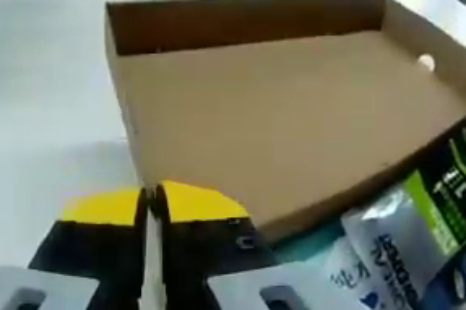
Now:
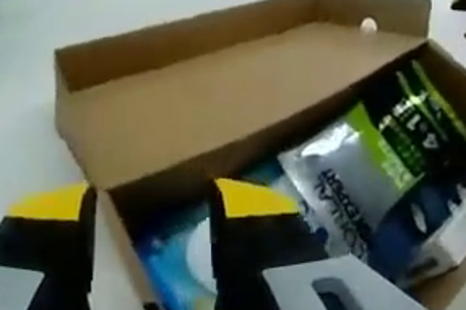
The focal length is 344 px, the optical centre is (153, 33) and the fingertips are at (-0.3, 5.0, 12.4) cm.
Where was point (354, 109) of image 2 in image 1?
[410, 177]
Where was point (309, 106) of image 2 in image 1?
[371, 168]
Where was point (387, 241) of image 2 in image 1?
[430, 306]
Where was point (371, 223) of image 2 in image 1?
[418, 288]
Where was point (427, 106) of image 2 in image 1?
out of view
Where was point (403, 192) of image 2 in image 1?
[448, 258]
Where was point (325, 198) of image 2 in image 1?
[381, 264]
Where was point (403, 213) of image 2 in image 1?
[446, 278]
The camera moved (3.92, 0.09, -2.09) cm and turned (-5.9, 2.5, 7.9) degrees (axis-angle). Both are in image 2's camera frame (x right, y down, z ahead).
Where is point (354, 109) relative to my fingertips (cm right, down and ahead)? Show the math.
Same point in image 1: (410, 177)
Lens distortion: too large to triangulate
Estimated depth ≈ 21.3 cm
Right of the camera ≈ 14.5 cm
Down from the camera ≈ 5.5 cm
From the fingertips = (right, down, depth) − fingertips = (14.5, 5.5, 21.3) − (-0.3, 5.0, 12.4) = (14.8, 0.5, 8.9) cm
Is that point where the fingertips would close? no
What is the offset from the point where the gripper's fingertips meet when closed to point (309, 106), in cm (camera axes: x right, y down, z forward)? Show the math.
Same point in image 1: (371, 168)
Lens distortion: too large to triangulate
Estimated depth ≈ 19.1 cm
Right of the camera ≈ 9.5 cm
Down from the camera ≈ 4.4 cm
From the fingertips = (right, down, depth) − fingertips = (9.5, 4.4, 19.1) − (-0.3, 5.0, 12.4) = (9.8, -0.6, 6.7) cm
Is that point where the fingertips would close? no
